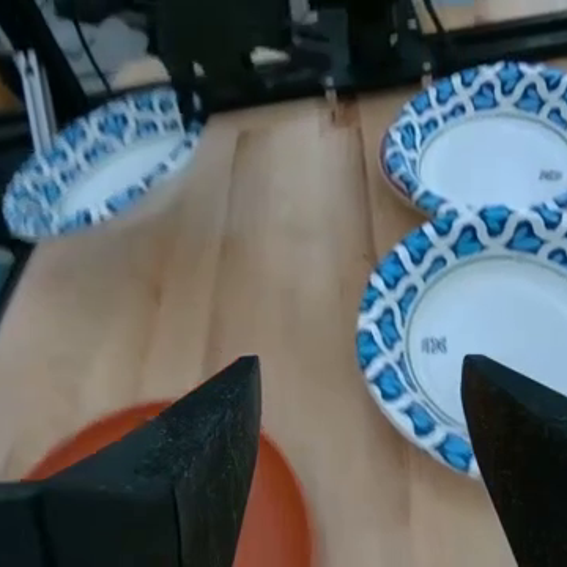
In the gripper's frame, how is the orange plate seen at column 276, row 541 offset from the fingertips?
Left by 3.4 centimetres, down by 17.2 centimetres, forward by 11.6 centimetres
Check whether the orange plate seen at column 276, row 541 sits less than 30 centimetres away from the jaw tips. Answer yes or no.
Yes
